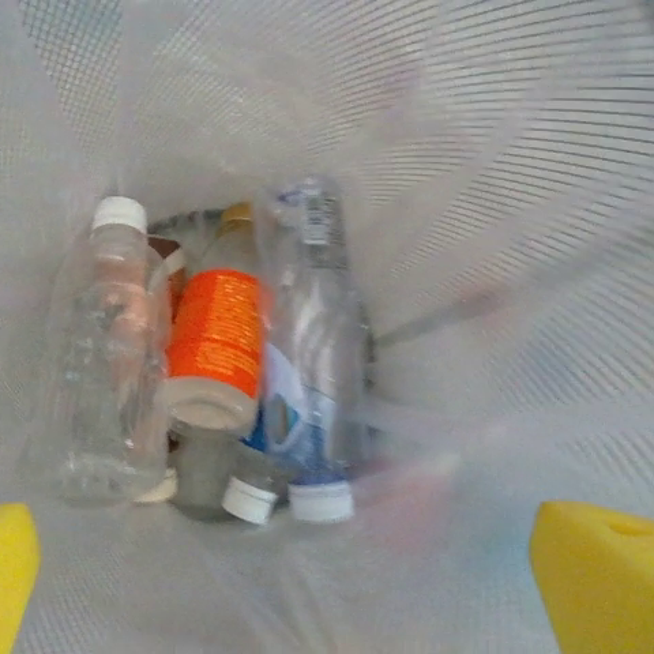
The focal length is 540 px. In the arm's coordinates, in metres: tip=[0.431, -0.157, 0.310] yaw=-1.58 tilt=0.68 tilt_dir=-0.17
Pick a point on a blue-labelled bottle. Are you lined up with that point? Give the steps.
Blue-labelled bottle: pixel (314, 342)
Where the gripper would land if it went straight down: (230, 470)
Offset right in the picture ≈ 0.043 m
Offset up in the picture ≈ 0.069 m
Picture right, in the arm's axes = (cos(yaw), sin(yaw)) = (cos(-1.58), sin(-1.58)) = (-0.009, -1.000)
Picture up, in the arm's axes = (-sin(yaw), cos(yaw)) = (1.000, -0.009)
Move = offset right × picture right + offset up × picture up = 0.043 × (-0.009, -1.000) + 0.069 × (1.000, -0.009) = (0.069, -0.044) m
New position = tip + move = (0.431, -0.157) + (0.069, -0.044) = (0.500, -0.201) m
Length of the move = √(0.069² + (-0.044)²) = 0.082 m
Lined up (within 0.02 m)? 0.082 ≥ 0.02, so no
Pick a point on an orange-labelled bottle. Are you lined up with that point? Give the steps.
Orange-labelled bottle: pixel (215, 338)
Where the gripper would land if it went straight down: (230, 470)
Offset right in the picture ≈ -0.010 m
Offset up in the picture ≈ 0.070 m
Picture right, in the arm's axes = (cos(yaw), sin(yaw)) = (cos(-1.58), sin(-1.58)) = (-0.009, -1.000)
Picture up, in the arm's axes = (-sin(yaw), cos(yaw)) = (1.000, -0.009)
Move = offset right × picture right + offset up × picture up = -0.010 × (-0.009, -1.000) + 0.070 × (1.000, -0.009) = (0.070, 0.009) m
New position = tip + move = (0.431, -0.157) + (0.070, 0.009) = (0.501, -0.148) m
Length of the move = √(0.070² + 0.009²) = 0.071 m
Lined up (within 0.02 m)? 0.071 ≥ 0.02, so no
